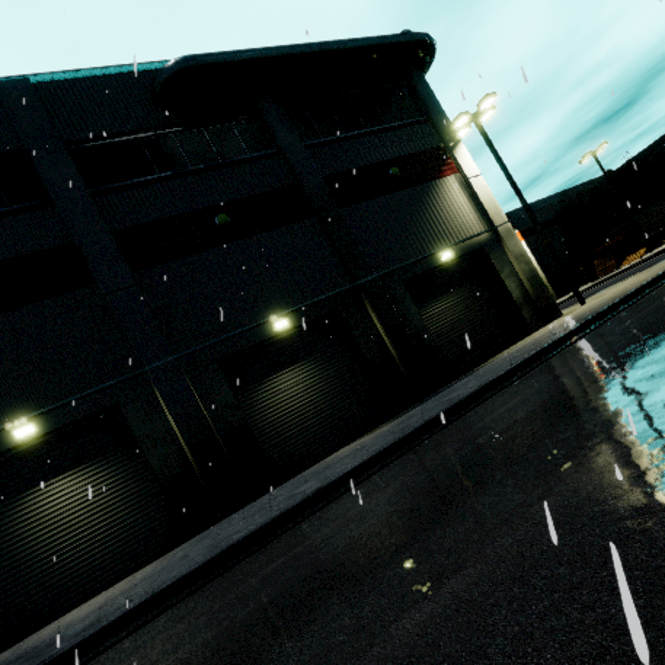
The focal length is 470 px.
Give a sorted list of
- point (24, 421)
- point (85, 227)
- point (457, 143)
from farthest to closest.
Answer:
point (457, 143) → point (85, 227) → point (24, 421)

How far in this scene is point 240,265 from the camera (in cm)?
1614

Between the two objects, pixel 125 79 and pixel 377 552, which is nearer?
pixel 377 552

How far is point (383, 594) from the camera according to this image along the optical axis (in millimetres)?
3569

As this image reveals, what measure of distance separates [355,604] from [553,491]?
1.93 meters

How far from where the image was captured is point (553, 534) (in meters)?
2.63

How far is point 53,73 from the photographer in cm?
1579

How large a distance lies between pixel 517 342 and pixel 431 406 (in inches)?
357

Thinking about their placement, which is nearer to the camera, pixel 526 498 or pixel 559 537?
pixel 559 537

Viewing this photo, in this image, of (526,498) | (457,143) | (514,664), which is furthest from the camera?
(457,143)

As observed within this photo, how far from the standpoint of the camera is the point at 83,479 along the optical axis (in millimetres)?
12354

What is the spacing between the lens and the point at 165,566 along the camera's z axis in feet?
31.8

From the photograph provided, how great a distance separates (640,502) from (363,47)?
21444 millimetres

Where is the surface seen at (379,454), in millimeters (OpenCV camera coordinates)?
(973, 2589, 9514)

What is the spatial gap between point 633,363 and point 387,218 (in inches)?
539

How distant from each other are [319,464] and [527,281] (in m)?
13.2

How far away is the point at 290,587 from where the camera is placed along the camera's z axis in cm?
493

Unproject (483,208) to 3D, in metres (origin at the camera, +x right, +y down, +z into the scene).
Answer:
(6.76, -5.39, 21.56)

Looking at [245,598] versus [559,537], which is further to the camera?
[245,598]

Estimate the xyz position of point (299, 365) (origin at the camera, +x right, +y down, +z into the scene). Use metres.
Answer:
(-1.15, 1.22, 15.98)

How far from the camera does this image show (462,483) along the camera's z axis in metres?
5.39

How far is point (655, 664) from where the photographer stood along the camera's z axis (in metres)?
1.73

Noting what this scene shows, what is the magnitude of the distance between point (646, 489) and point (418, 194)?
1878cm
